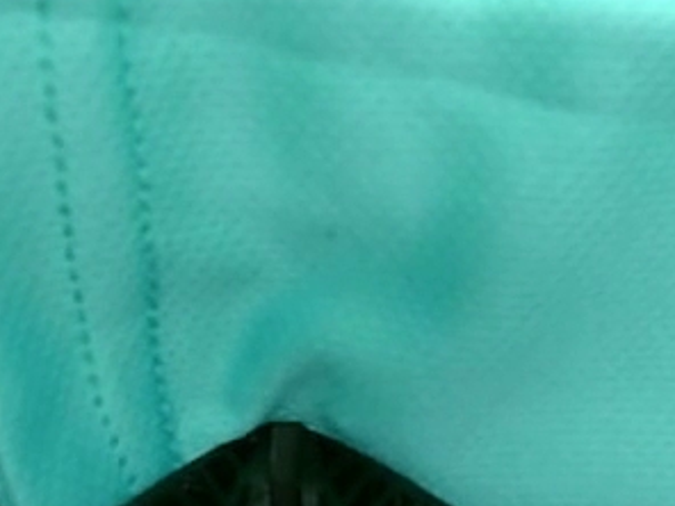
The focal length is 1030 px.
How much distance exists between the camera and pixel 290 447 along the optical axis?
122 millimetres

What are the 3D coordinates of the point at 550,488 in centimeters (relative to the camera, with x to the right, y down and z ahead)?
(2.7, 2.9, 12.7)

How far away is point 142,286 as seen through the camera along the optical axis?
119 mm

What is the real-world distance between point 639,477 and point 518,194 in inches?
1.55

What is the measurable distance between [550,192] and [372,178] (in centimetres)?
2.0

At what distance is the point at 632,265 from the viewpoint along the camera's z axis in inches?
4.74

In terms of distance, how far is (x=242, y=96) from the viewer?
114 mm

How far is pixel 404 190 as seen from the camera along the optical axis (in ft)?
0.386

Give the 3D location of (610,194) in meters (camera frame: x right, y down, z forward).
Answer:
(0.031, -0.007, 0.118)

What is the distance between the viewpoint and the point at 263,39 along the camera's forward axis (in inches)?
4.43

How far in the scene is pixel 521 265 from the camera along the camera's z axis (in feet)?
0.393

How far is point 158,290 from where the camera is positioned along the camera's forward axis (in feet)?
0.392

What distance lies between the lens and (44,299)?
117 mm

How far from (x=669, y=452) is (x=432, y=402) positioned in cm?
3.0

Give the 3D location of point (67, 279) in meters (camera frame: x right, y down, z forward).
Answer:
(-0.030, 0.003, 0.117)

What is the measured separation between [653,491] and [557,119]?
48 millimetres
